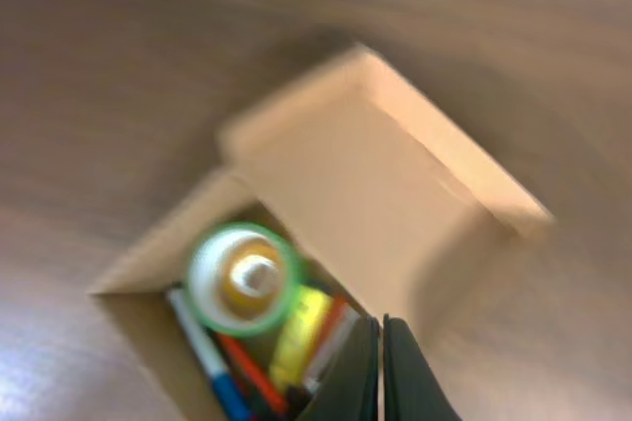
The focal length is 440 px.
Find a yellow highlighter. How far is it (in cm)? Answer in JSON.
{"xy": [297, 338], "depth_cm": 35.6}
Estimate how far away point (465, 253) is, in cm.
39.2
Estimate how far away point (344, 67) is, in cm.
36.6
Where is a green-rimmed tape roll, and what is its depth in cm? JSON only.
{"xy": [244, 279], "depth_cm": 37.0}
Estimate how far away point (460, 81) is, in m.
0.43
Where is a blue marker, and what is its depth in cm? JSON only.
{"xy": [205, 349], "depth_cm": 35.6}
